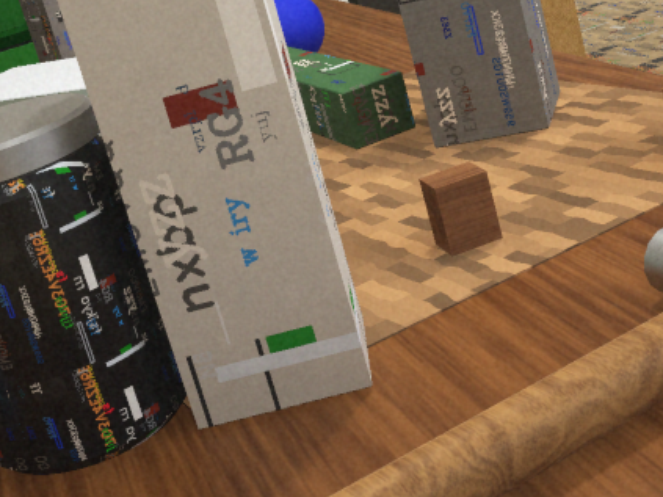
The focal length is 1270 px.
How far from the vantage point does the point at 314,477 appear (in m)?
0.44

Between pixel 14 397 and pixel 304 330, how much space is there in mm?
112

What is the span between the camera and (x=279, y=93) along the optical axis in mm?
453

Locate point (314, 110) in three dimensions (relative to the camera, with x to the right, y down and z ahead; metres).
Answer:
(-0.012, -0.093, 0.851)

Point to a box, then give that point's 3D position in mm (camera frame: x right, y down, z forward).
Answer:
(210, 146), at (-44, -37, 459)

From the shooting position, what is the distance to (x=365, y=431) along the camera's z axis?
46.5 centimetres

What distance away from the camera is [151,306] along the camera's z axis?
497 mm

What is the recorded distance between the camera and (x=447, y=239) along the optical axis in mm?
594

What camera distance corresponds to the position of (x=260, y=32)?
17.52 inches

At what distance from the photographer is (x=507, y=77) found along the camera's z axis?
0.73m

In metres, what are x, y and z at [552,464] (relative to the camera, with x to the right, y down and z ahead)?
(0.069, 0.067, 0.405)

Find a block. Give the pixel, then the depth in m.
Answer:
[461,207], 0.591 m

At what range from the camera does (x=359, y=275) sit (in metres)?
0.60

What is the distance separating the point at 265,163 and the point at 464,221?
0.16 metres
